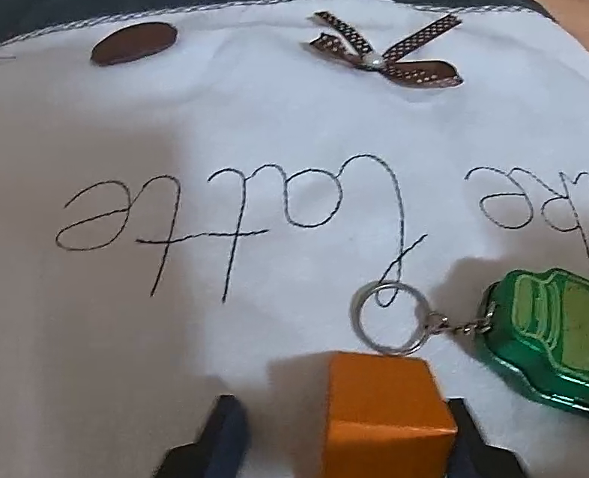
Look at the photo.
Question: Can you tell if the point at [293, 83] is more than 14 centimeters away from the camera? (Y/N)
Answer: Y

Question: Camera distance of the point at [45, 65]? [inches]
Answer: 8.6

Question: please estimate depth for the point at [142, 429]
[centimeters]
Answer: 12.0

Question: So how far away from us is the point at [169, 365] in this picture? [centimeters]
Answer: 13.1

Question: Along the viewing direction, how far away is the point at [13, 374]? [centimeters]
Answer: 12.7

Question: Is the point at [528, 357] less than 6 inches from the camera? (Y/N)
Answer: Y

